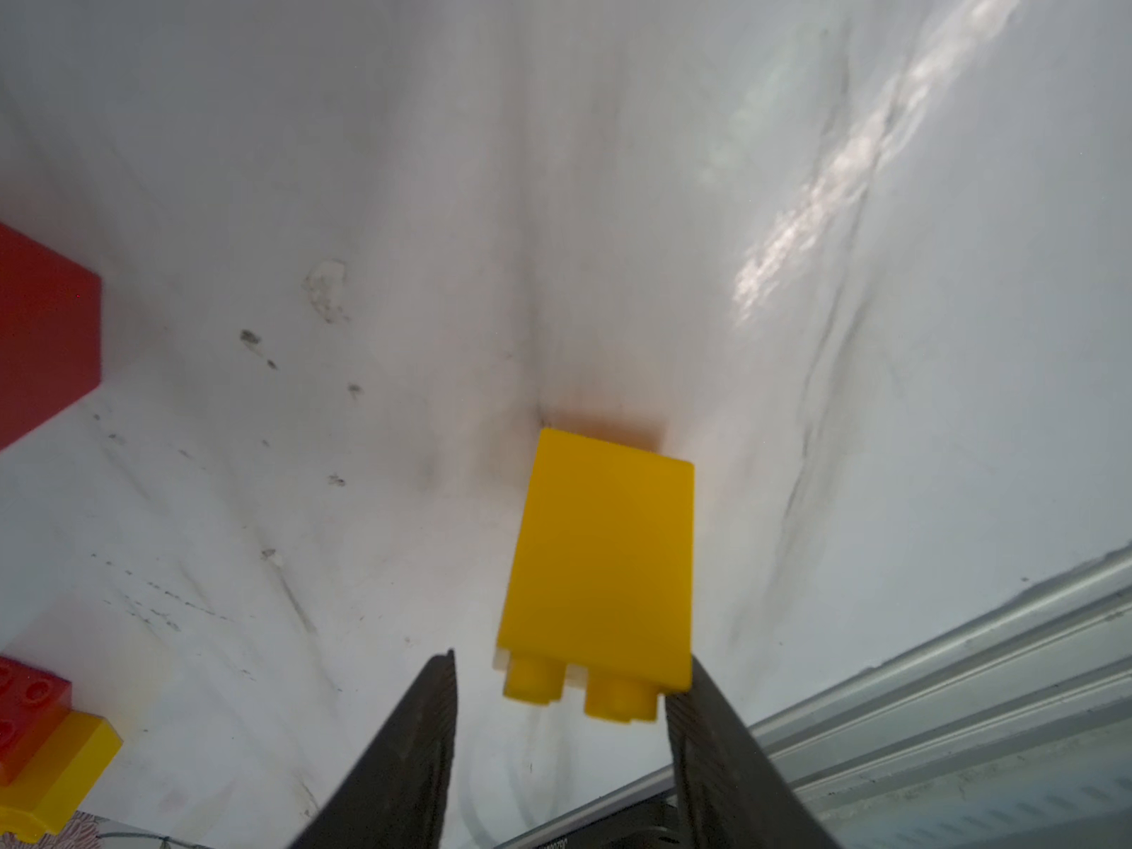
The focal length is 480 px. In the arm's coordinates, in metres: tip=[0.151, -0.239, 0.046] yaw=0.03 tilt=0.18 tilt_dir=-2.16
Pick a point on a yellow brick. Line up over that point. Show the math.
Yellow brick: pixel (29, 806)
Where the gripper would land: (579, 526)
Offset right in the image: about -0.250 m
Offset up in the image: about -0.171 m
Image right, in the arm's axes = (cos(yaw), sin(yaw)) = (cos(0.03), sin(0.03)) = (1.000, 0.030)
Image up, in the arm's axes = (-sin(yaw), cos(yaw)) = (-0.030, 1.000)
Move = offset right * image right + offset up * image up = -0.250 * (1.000, 0.030) + (-0.171) * (-0.030, 1.000) = (-0.245, -0.179) m
Target = tip + move = (0.151, -0.239) + (-0.245, -0.179) = (-0.094, -0.418) m
Distance to move = sqrt((-0.245)^2 + (-0.179)^2) = 0.303 m
Lined up to begin with (within 0.02 m)? 0.303 >= 0.02, so no
